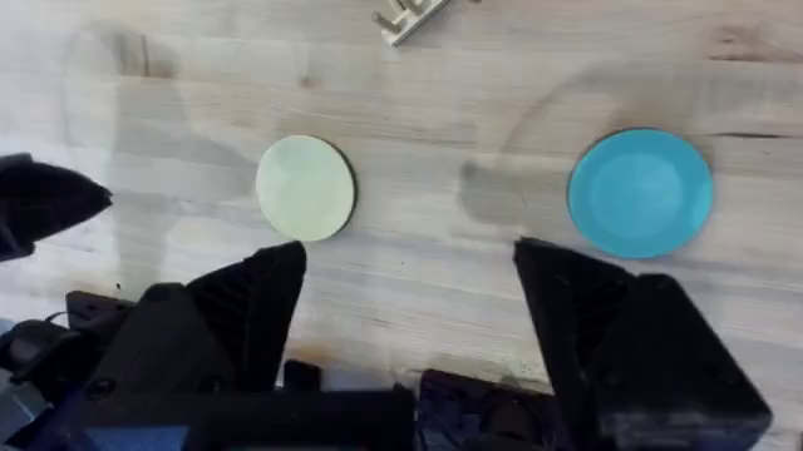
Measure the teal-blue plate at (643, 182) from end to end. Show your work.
Actual size ≈ 11.4 cm
Endpoints: (641, 129), (641, 257)
Apparent size = 257 − 129 = 128 px
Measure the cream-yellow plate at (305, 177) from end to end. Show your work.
Actual size ≈ 11.4 cm
Endpoints: (306, 137), (306, 241)
Apparent size = 241 − 137 = 104 px
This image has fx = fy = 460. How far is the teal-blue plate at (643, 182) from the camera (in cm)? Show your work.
Depth = focal length × actual size / apparent size = 460 × 11.4 / 128 = 41.0 cm
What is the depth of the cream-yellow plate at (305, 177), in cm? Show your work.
Depth = focal length × actual size / apparent size = 460 × 11.4 / 104 = 50.4 cm
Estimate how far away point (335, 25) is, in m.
0.453
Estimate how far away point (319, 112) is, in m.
0.477
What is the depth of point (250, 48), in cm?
48.2
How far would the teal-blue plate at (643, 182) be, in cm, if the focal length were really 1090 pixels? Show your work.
Depth = focal length × actual size / apparent size = 1090 × 11.4 / 128 = 97.1 cm
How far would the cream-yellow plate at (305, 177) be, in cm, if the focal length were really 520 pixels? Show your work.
Depth = focal length × actual size / apparent size = 520 × 11.4 / 104 = 57.0 cm
